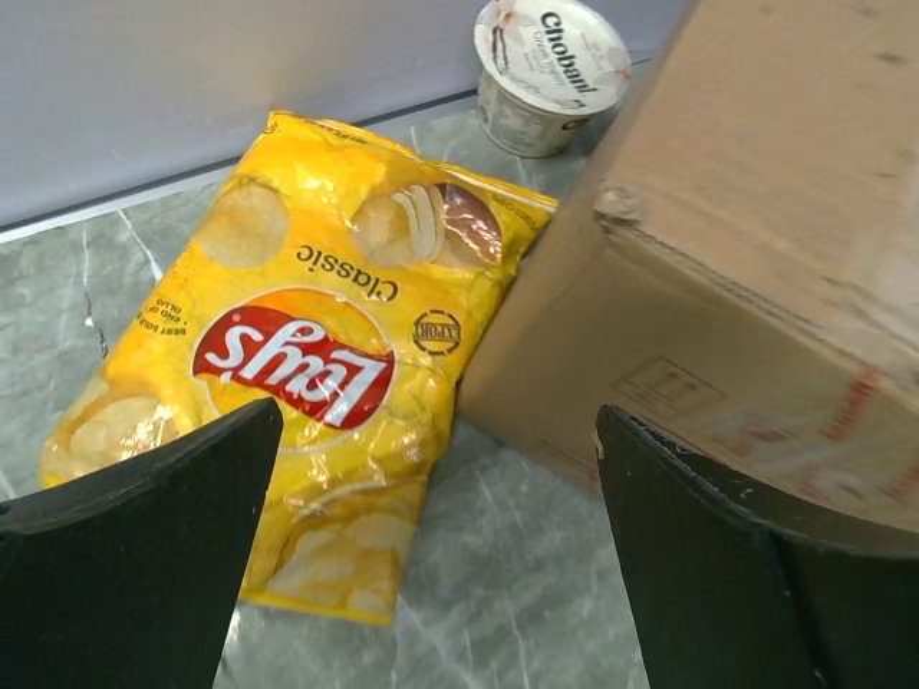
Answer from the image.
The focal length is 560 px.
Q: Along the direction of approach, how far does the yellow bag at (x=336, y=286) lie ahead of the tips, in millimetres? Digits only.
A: 117
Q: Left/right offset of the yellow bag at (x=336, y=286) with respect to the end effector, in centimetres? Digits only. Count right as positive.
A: -5.5
